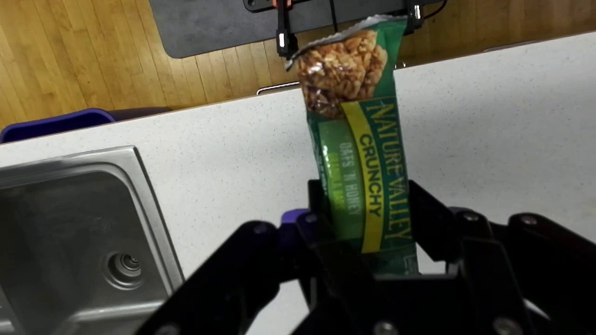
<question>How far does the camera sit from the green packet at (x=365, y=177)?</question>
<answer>14.3 cm</answer>
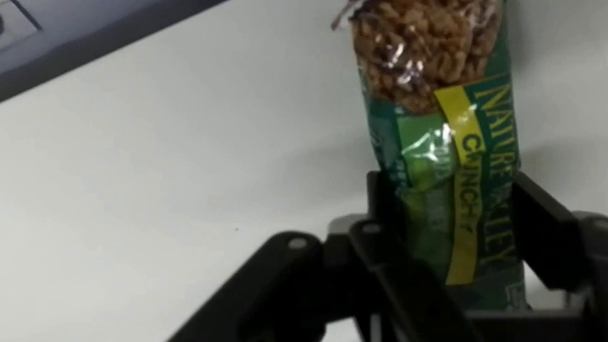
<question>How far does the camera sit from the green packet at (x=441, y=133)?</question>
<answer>13.6 cm</answer>
